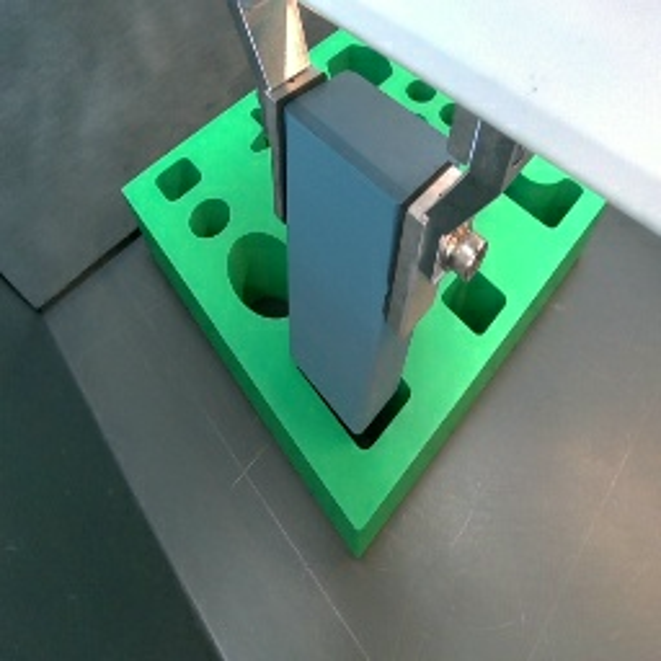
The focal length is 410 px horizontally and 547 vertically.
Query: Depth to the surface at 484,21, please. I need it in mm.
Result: Approx. 69 mm.
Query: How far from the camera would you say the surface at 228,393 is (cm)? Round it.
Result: Approx. 26 cm.
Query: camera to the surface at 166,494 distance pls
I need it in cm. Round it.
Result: Approx. 24 cm.
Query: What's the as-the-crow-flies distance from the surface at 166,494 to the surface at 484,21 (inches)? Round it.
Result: Approx. 9 in.
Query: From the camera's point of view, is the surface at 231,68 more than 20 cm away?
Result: Yes.
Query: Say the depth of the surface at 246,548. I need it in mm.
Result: Approx. 220 mm.
